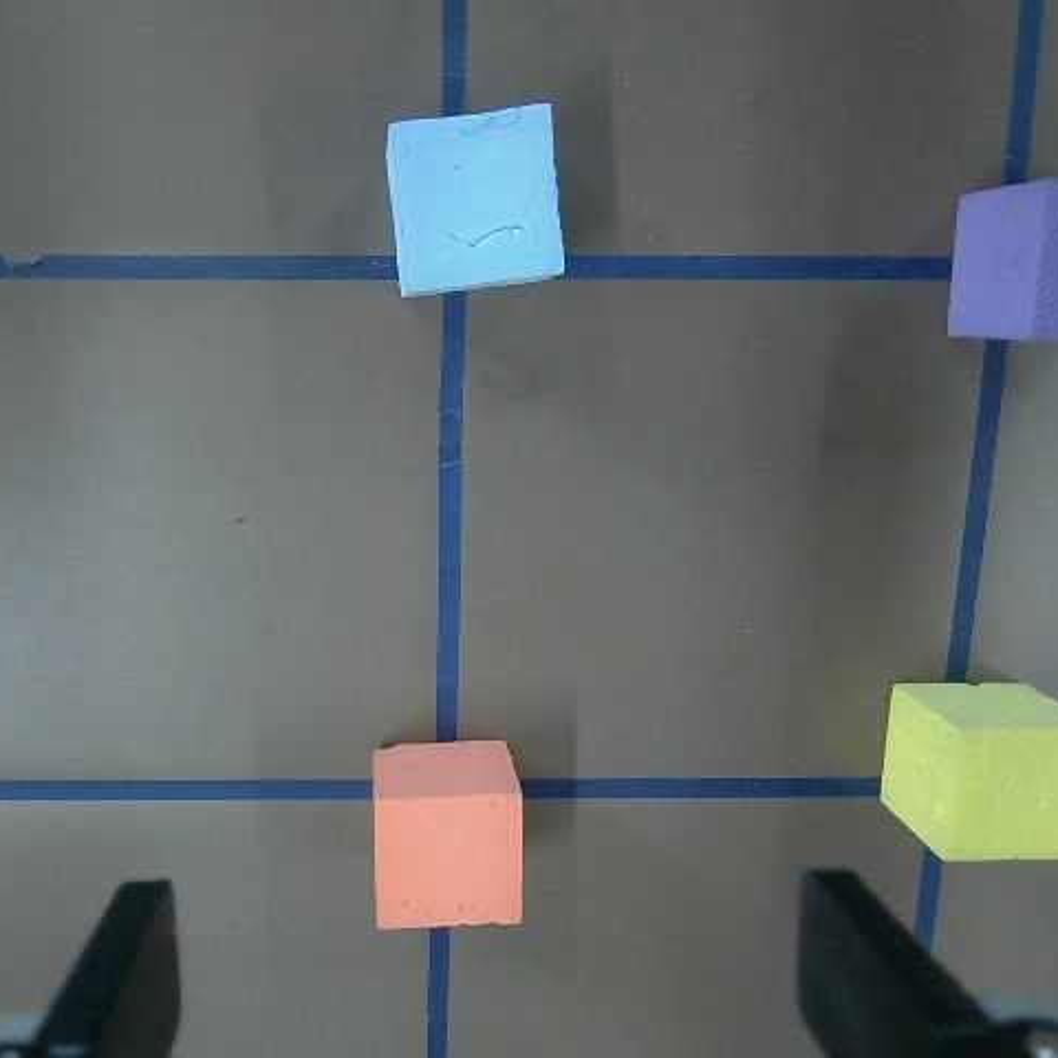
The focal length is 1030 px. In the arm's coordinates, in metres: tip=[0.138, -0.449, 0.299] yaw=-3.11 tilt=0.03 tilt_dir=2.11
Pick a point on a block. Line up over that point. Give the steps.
Block: at (472, 177)
Where the gripper would land: (424, 568)
Error right in the image ≈ 0.019 m
Error up in the image ≈ 0.153 m
Image right, in the arm's axes = (cos(yaw), sin(yaw)) = (cos(-3.11), sin(-3.11)) = (-1.000, -0.032)
Image up, in the arm's axes = (-sin(yaw), cos(yaw)) = (0.032, -1.000)
Move = error right * image right + error up * image up = 0.019 * (-1.000, -0.032) + 0.153 * (0.032, -1.000) = (-0.014, -0.154) m
Target = tip + move = (0.138, -0.449) + (-0.014, -0.154) = (0.124, -0.603) m
Length of the move = sqrt((-0.014)^2 + (-0.154)^2) = 0.155 m
Lined up before the move (within 0.02 m)? 0.155 >= 0.02, so no
